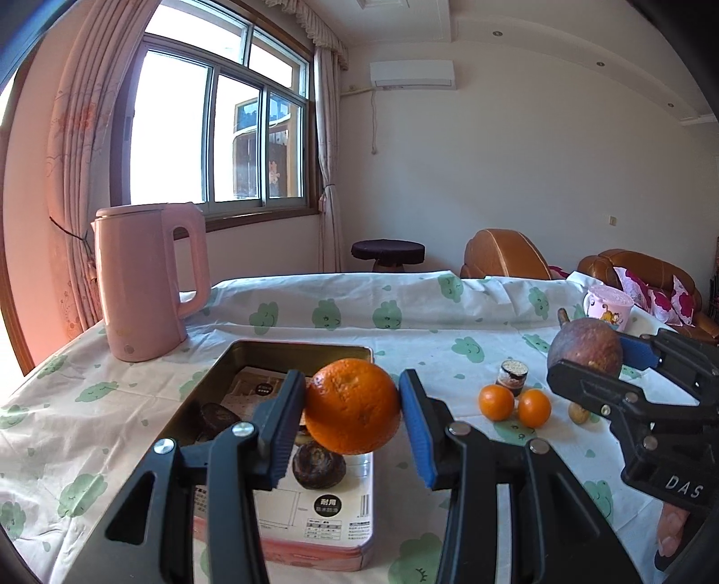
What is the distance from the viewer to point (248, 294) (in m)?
0.422

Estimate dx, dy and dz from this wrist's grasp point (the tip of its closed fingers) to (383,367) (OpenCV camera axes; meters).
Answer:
(0.038, 0.035, 0.183)

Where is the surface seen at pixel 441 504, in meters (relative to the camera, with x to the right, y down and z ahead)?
(0.062, 0.137, 0.147)

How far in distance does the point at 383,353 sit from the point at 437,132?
2.472m

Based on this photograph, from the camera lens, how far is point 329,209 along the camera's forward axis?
2256 millimetres

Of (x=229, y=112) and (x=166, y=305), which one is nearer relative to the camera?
(x=166, y=305)

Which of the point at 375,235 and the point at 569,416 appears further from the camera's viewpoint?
the point at 375,235

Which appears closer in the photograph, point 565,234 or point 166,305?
point 166,305

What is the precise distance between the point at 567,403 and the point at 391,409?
0.256 metres

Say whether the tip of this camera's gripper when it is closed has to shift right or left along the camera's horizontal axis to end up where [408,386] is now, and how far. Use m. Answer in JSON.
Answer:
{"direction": "right", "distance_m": 0.023}

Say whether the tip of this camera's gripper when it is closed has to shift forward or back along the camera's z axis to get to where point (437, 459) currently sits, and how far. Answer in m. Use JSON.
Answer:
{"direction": "back", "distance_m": 0.062}

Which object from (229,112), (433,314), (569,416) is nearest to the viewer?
(569,416)

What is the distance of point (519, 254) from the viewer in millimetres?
1204

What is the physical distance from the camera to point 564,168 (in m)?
1.730

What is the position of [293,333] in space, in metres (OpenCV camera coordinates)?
(-0.083, 0.037, 0.385)

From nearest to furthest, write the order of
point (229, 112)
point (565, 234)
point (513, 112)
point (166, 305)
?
point (166, 305) < point (229, 112) < point (513, 112) < point (565, 234)

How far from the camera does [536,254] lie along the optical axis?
1.181 metres

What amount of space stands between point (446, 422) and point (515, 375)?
213mm

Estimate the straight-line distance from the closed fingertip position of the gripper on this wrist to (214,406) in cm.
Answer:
14.4

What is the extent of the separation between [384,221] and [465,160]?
96.9 cm

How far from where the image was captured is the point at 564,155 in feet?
5.512

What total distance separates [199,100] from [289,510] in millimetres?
1704

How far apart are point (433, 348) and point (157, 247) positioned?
1.305 feet

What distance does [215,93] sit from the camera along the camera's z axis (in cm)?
103.9

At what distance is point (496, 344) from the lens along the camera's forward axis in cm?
35.3

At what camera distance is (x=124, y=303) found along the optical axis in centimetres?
27.6

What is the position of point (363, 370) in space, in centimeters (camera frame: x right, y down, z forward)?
(0.5, 2.8, 11.9)
